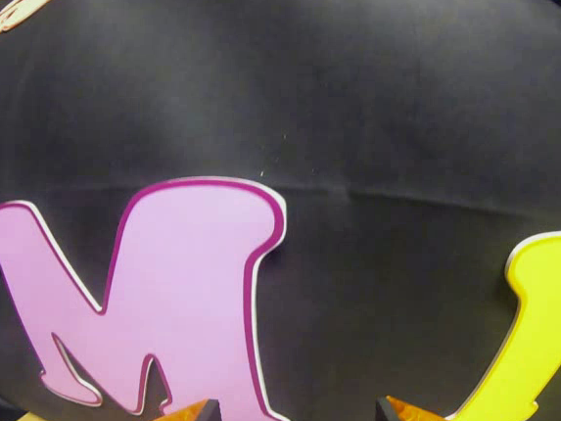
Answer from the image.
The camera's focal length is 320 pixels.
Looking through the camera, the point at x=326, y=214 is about 200mm away.
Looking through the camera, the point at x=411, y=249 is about 196mm away.
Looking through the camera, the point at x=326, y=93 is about 189mm away.
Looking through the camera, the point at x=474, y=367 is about 202mm away.
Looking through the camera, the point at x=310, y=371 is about 222mm away.
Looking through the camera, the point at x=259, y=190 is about 201mm away.
